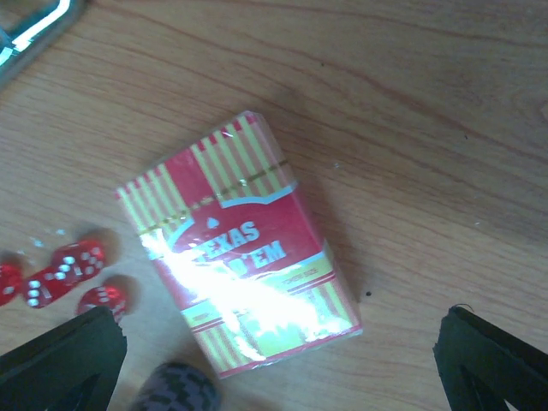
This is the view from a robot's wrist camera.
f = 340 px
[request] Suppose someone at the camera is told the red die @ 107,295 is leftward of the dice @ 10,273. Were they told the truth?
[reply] No
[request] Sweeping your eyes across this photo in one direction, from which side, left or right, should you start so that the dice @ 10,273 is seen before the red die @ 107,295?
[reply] Left
